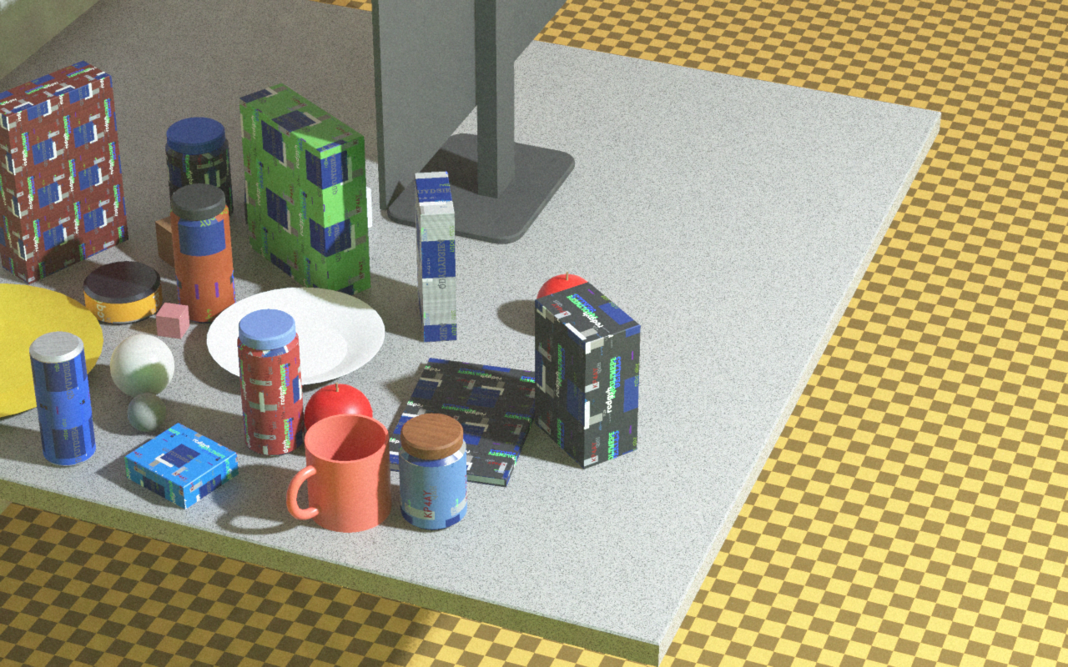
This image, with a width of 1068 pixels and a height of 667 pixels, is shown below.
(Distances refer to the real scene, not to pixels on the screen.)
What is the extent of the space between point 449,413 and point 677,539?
0.300m

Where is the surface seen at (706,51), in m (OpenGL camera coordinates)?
(0.323, 0.530, -4.576)

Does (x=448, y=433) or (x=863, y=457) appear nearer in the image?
(x=448, y=433)

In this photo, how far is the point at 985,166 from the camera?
421.2cm

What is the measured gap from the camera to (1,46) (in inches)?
123.88

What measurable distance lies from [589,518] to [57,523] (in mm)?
1219

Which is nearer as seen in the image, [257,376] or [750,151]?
[257,376]

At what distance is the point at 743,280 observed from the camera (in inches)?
108.48

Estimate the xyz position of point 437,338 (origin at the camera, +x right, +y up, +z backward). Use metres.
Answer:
(-0.105, -0.005, -2.648)

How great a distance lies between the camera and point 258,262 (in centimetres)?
278.8

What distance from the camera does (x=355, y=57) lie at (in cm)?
321.5

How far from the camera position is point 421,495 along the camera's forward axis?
2345mm

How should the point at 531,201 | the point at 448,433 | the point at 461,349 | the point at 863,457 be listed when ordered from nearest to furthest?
the point at 448,433 < the point at 461,349 < the point at 531,201 < the point at 863,457

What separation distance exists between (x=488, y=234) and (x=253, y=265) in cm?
27.3

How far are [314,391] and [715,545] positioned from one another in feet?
1.567

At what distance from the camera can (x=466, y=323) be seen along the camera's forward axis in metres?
2.682

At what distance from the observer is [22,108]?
2.644 m
